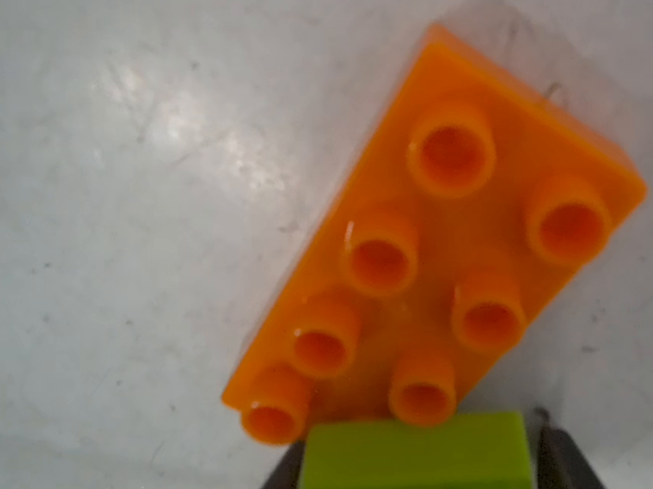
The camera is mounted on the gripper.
The distance between the lens and the spot at pixel column 232, row 105 is 7 centimeters.
Looking through the camera, the spot at pixel column 257, row 172 is about 8 centimeters away.
The estimated depth of the spot at pixel column 73, row 279 from the camera is 10 centimeters.
